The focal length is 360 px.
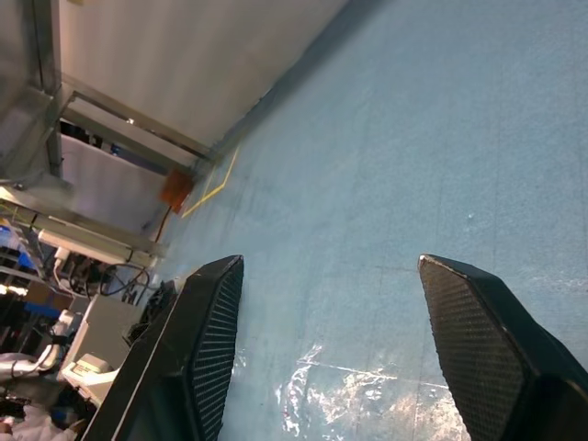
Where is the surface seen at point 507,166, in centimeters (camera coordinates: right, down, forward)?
(11.5, -3.0, 19.3)

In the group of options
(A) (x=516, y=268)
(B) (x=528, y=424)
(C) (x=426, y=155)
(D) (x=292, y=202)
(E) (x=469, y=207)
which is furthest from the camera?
(D) (x=292, y=202)

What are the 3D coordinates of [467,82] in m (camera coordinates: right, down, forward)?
(0.120, -0.096, 0.247)

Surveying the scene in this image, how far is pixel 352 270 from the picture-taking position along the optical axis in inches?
10.61

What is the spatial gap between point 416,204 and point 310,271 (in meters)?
0.12

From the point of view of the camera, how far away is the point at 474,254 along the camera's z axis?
190 mm

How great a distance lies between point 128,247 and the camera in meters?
1.01

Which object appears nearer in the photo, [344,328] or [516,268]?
[516,268]

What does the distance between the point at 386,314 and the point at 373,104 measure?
0.21 meters

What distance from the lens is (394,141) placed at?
28.7cm

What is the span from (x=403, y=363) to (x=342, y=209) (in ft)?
0.47

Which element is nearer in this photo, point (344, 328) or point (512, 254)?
point (512, 254)

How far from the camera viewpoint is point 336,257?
29.1 centimetres

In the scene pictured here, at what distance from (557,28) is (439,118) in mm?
78

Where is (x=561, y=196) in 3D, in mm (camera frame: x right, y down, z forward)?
(122, -12, 163)

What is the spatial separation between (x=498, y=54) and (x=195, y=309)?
25.6 cm

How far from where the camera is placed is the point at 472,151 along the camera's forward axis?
21.8 cm

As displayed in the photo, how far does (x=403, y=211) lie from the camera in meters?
0.25

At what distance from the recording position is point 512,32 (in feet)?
0.76

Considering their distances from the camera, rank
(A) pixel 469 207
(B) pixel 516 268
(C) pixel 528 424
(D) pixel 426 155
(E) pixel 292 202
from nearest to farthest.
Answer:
(C) pixel 528 424 < (B) pixel 516 268 < (A) pixel 469 207 < (D) pixel 426 155 < (E) pixel 292 202

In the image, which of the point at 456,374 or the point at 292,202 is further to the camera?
the point at 292,202

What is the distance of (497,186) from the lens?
193 mm

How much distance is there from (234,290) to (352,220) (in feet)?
0.70
